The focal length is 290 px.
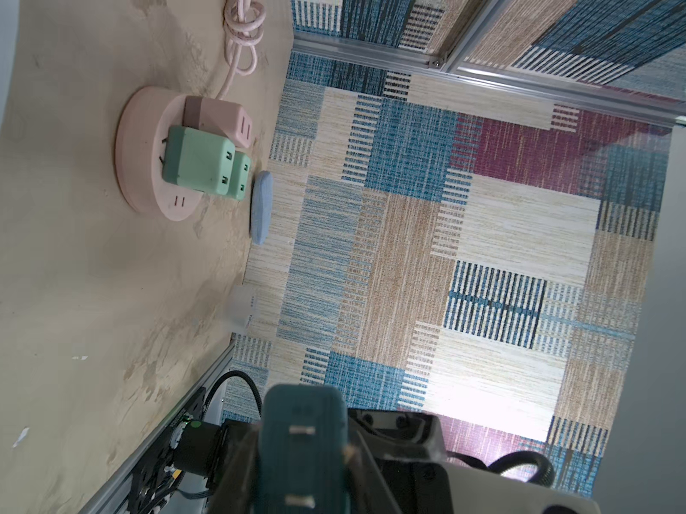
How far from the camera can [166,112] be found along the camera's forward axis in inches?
7.47

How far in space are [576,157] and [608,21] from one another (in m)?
0.273

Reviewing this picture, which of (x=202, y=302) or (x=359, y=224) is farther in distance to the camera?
(x=359, y=224)

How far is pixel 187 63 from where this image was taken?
0.251 meters

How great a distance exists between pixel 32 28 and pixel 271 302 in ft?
2.114

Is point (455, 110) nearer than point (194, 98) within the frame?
No

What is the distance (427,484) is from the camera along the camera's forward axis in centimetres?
18.2

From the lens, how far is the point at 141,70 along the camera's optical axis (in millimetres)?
192

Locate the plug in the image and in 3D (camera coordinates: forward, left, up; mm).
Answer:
(302, 444), at (83, 12, -50)

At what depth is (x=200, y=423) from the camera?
40.6 cm

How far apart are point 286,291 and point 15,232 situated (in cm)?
60.6

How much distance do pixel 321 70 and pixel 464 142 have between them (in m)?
0.393

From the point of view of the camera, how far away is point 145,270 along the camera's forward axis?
0.829ft

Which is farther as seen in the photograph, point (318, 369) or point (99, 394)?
point (318, 369)

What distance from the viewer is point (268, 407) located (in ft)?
0.279

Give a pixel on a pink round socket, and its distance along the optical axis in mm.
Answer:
[143, 178], 188 mm

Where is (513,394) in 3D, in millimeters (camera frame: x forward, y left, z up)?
(775, -402, -310)

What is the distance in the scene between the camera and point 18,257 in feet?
0.428

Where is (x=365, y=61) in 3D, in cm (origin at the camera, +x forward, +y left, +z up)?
(71.7, -5.0, 45.5)
